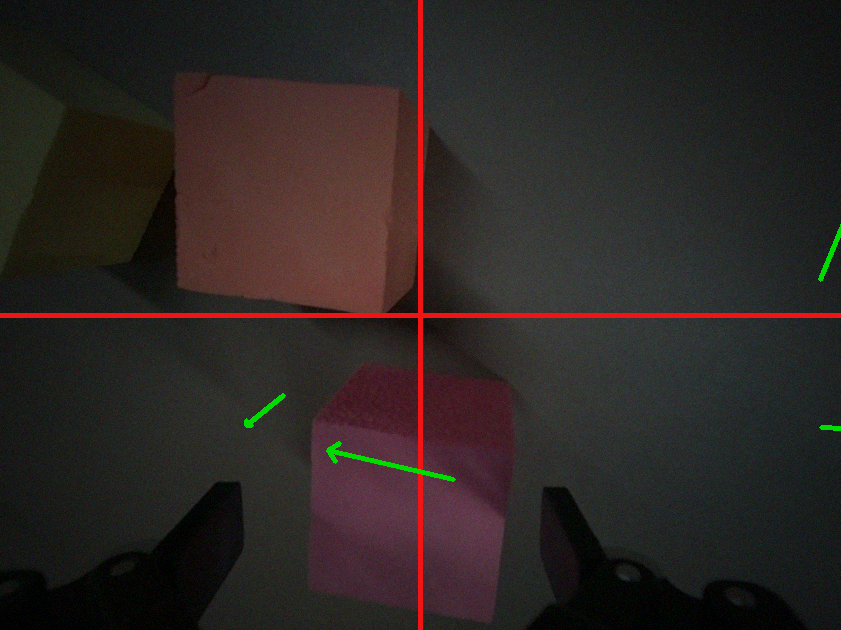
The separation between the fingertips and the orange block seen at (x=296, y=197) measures 0.102 meters.
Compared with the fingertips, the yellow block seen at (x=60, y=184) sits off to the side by 0.101 meters left.
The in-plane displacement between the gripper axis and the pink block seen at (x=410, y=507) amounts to 0.006 meters right and 0.008 meters up.
